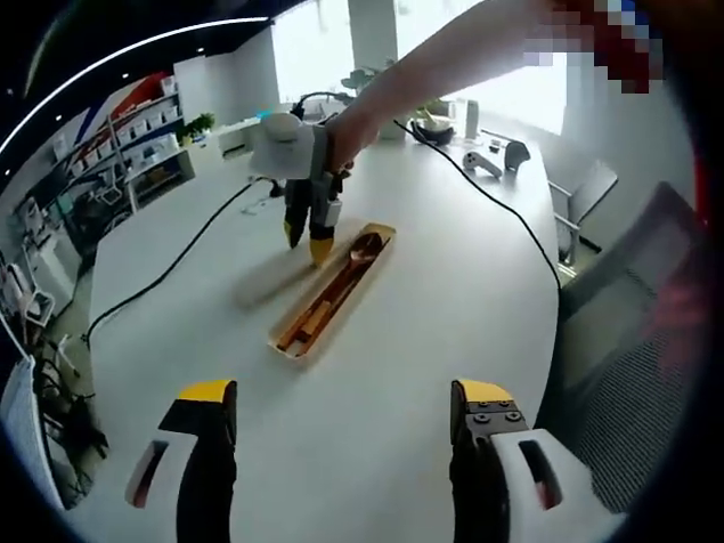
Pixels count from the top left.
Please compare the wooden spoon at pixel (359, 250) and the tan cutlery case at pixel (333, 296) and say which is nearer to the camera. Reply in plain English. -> The tan cutlery case sits closer.
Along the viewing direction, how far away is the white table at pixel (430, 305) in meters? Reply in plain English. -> 0.280 m or so.
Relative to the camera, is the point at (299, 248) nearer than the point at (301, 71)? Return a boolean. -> true
